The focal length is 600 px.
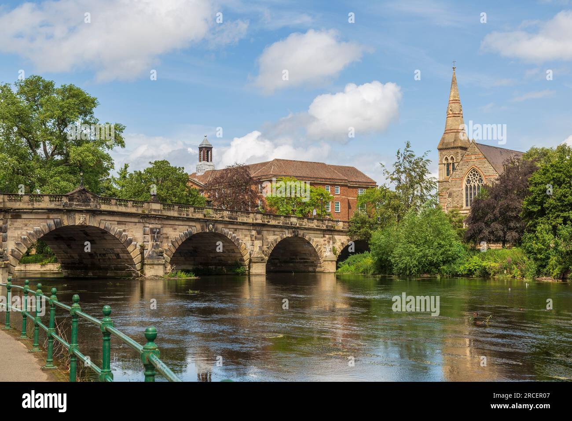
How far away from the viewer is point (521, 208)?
48.0m

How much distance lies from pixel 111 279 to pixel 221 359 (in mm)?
29404

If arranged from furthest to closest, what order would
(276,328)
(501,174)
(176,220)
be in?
1. (501,174)
2. (176,220)
3. (276,328)

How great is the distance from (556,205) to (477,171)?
113 feet

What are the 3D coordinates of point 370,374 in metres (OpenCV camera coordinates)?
(1.56, 3.03, 11.08)

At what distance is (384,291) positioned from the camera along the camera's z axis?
31.2 metres

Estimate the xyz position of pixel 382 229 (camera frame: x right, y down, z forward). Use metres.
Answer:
(8.97, 1.74, 55.72)

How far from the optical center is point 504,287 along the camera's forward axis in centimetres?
3391

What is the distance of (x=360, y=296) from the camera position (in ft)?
94.5

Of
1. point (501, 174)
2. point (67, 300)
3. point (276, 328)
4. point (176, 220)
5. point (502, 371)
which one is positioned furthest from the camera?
point (501, 174)

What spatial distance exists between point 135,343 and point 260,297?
2323 centimetres

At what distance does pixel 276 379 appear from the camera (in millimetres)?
10445

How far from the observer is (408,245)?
4528 centimetres

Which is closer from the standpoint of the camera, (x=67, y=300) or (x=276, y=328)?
(x=276, y=328)

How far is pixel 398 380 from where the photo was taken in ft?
34.5

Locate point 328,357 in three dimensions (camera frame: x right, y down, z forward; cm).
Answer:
(90, 311, 1262)

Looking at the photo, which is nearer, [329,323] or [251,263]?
[329,323]

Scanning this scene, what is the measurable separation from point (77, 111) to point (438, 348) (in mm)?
41073

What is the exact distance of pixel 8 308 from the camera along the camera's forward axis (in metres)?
13.0

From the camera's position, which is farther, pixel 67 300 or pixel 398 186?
pixel 398 186

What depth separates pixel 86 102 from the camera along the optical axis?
49.0 meters

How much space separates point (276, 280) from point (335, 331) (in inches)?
1083
